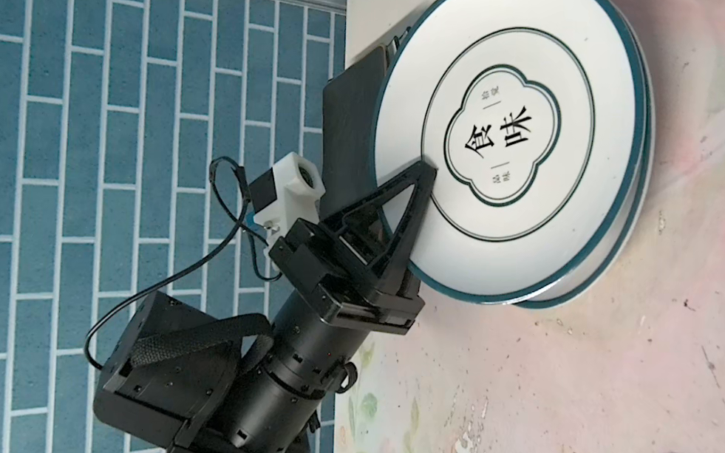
Can you tell if the round plate located at (517, 123) is more than 40 cm away from the camera?
=> nope
What's the depth to the spot at pixel (113, 449)? A rough figure will do.
=> 67 cm
How far from the camera would you say the spot at pixel (630, 106) is? A rough figure will do.
=> 21 cm
I need to know which of the spot at pixel (501, 220) and the spot at pixel (156, 176) is farther from the camera.
=> the spot at pixel (156, 176)
The spot at pixel (439, 63) — depth? A rough figure will do.
=> 30 cm
